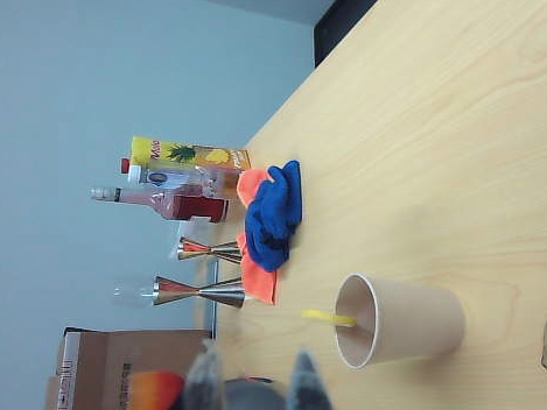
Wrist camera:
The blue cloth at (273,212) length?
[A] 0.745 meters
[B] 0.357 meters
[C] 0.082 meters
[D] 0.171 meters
D
